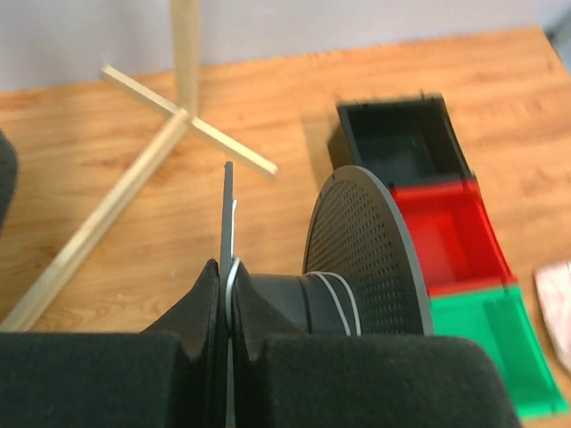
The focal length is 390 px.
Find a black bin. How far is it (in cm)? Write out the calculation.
Position in the image: (393, 137)
Edge pixels: (328, 149), (455, 138)
Apparent size = √((455 - 328)² + (149 - 138)²) = 127 px
Real size ≈ 16.9 cm
Depth = focal length · real size / apparent size = 390 · 16.9 / 127 = 51.9 cm
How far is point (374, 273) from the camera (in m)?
0.152
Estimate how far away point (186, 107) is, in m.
0.477
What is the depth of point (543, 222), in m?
0.520
